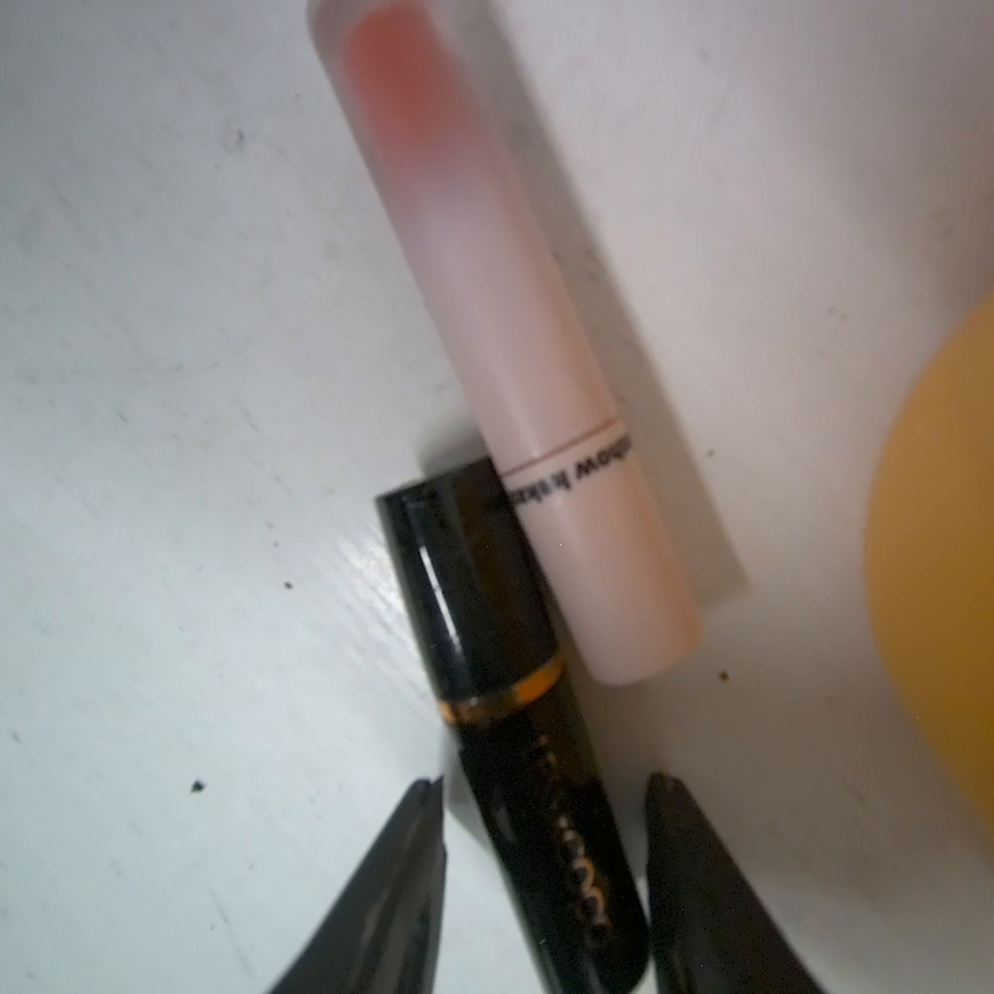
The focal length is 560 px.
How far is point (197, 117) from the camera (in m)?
0.085
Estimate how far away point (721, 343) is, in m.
0.079
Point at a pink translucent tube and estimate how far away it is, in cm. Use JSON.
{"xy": [542, 402], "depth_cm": 7.0}
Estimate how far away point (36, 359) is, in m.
0.096
